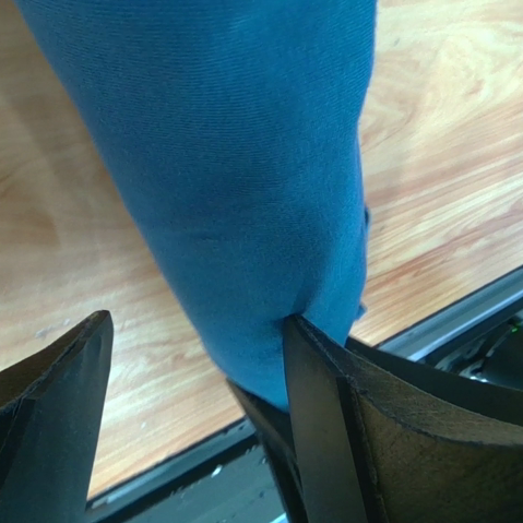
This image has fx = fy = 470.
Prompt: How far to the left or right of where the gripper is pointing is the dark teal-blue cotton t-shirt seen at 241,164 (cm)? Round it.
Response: 1 cm right.

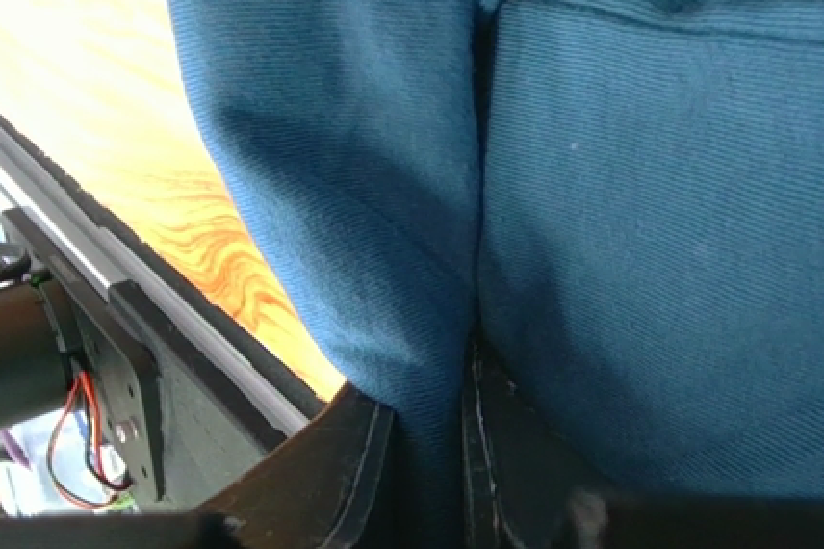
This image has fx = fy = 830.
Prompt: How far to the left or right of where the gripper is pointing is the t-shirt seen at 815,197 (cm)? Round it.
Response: 4 cm right.

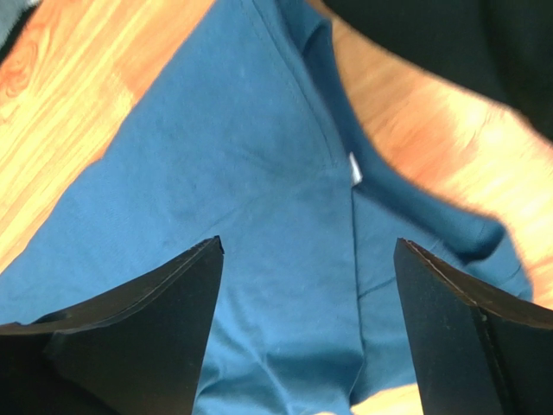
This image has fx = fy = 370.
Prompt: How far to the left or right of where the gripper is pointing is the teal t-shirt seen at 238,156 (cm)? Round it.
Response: 4 cm left.

